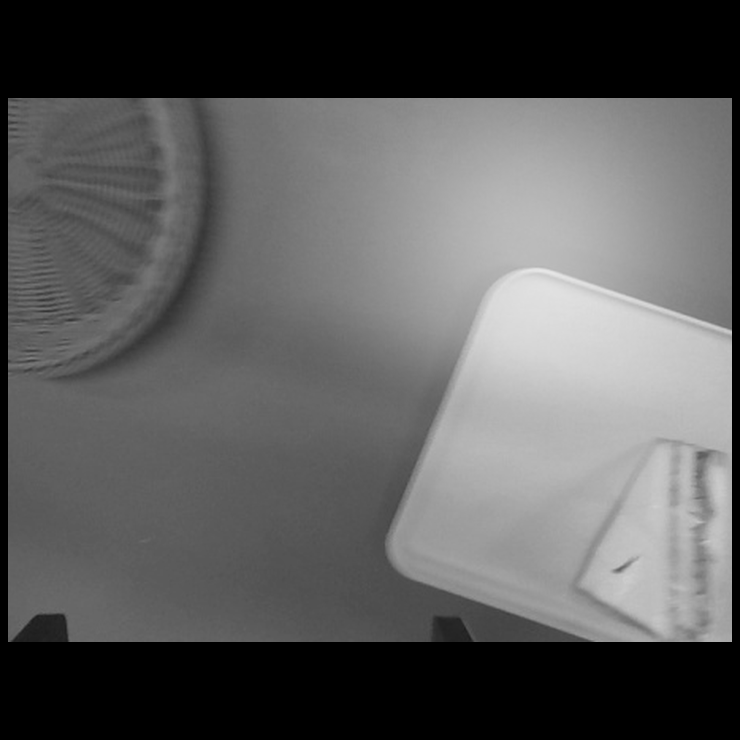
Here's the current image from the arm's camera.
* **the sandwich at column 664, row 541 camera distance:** 0.480 m.
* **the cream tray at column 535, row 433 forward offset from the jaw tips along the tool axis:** 0.307 m.
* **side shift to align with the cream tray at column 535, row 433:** Right by 0.193 m.
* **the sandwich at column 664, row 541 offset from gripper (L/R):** Right by 0.300 m.
